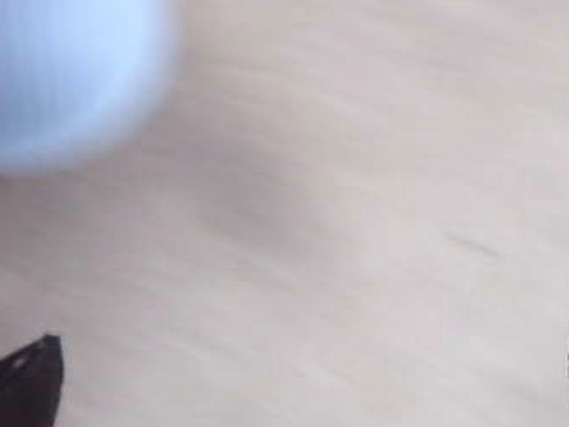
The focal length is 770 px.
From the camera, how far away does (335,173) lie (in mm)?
268

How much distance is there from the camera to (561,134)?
296mm

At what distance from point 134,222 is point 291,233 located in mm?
51

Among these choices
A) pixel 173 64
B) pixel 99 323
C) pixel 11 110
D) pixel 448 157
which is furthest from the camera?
pixel 448 157

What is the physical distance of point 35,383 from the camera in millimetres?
112

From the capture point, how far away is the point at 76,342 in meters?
0.234

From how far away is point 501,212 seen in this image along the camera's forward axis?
283 millimetres

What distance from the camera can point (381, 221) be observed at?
0.269m

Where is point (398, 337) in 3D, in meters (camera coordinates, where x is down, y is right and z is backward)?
(0.042, 0.039, -0.264)

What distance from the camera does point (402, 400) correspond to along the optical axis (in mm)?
260

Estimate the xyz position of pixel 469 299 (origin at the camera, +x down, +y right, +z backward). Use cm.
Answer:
(3.1, 6.5, -27.3)

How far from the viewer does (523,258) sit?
282 millimetres

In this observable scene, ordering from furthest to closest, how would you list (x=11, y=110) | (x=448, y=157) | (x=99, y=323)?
(x=448, y=157)
(x=99, y=323)
(x=11, y=110)

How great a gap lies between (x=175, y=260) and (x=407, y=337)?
83 millimetres

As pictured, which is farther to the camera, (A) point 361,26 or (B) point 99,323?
(A) point 361,26

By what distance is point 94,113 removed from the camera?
184 mm

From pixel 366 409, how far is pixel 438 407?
0.026 m

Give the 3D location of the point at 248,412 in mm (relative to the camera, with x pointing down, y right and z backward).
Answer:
(63, -11, -246)

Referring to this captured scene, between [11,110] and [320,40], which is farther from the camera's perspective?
[320,40]

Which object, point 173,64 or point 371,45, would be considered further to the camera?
point 371,45

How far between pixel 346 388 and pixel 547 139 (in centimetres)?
12.5

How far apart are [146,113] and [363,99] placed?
7.7 cm

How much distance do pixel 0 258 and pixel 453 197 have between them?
15.3 cm
